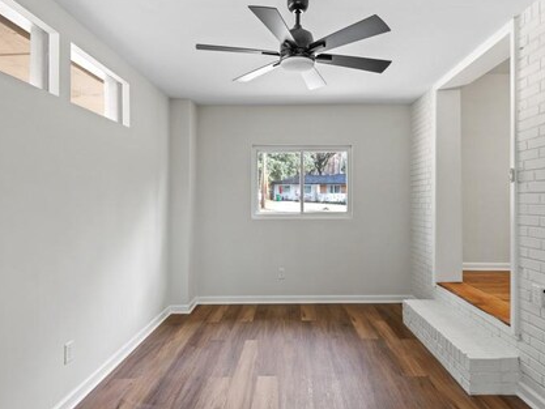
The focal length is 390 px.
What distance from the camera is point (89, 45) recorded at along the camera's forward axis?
290 cm

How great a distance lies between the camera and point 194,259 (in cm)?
499

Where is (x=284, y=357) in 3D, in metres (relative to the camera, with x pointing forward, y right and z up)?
(3.30, 0.10, -1.29)

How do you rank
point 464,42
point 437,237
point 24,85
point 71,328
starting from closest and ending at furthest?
point 24,85 < point 71,328 < point 464,42 < point 437,237

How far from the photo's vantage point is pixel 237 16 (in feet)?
8.64

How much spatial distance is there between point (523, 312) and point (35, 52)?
3473 mm

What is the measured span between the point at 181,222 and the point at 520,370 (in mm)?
3621

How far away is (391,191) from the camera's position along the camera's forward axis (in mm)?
5021

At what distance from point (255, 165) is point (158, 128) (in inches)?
52.2

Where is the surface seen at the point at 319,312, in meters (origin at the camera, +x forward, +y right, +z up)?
(4.61, 0.56, -1.28)

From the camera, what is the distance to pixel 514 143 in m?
2.68

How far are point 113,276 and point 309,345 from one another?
180 cm

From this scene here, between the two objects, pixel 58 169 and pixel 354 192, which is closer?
pixel 58 169

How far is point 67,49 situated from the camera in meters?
2.59

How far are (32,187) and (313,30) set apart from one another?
2.09 meters

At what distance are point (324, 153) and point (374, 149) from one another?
2.10 feet

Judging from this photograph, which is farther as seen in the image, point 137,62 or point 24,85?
point 137,62

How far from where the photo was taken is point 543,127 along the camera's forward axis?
2385 mm

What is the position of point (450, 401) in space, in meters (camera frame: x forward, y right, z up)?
(2.53, 1.17, -1.29)

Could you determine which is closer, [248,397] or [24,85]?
[24,85]

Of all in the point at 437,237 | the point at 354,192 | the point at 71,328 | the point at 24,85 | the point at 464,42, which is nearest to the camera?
the point at 24,85

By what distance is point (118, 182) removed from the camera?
10.8 ft

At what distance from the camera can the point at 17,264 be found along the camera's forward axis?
81.7 inches
